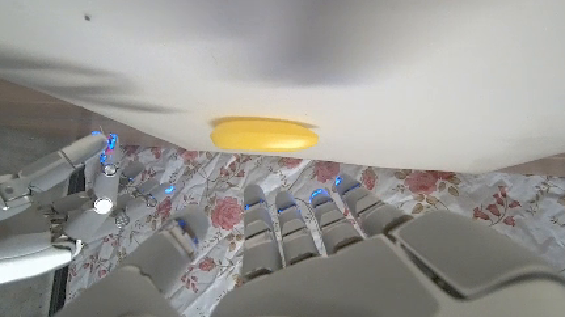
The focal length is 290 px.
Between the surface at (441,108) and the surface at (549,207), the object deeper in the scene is the surface at (549,207).
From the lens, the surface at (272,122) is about 361 mm away.
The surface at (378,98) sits 253 mm from the camera.
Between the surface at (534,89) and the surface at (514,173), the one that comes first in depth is the surface at (534,89).
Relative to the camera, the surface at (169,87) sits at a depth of 292 mm.
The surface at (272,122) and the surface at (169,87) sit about 120 mm from each other.
